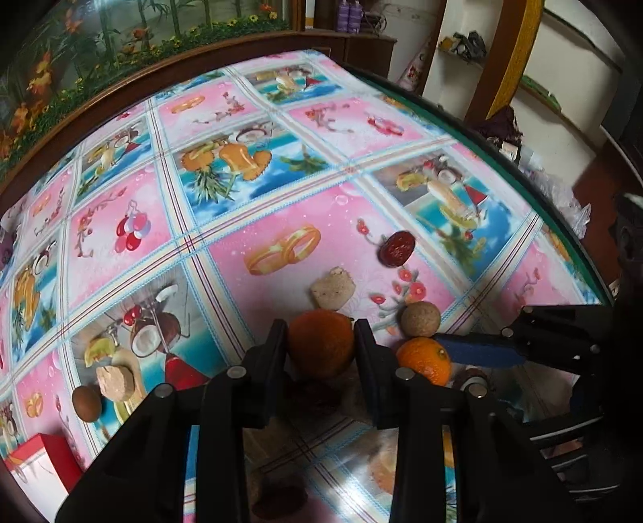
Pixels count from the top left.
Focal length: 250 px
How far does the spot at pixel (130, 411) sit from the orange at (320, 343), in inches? I'd say 5.1 in.
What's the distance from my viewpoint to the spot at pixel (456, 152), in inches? 9.4 in, roughly.
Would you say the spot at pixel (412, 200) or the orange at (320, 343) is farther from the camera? It's the spot at pixel (412, 200).
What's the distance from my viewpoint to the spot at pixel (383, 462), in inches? Estimated at 3.8 in.
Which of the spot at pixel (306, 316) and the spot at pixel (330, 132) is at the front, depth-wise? The spot at pixel (306, 316) is nearer.
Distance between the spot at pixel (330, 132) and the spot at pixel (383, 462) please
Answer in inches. Around 11.0 in.
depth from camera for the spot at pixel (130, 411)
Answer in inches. That's 3.8 in.
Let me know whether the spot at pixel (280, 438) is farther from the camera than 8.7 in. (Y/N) N
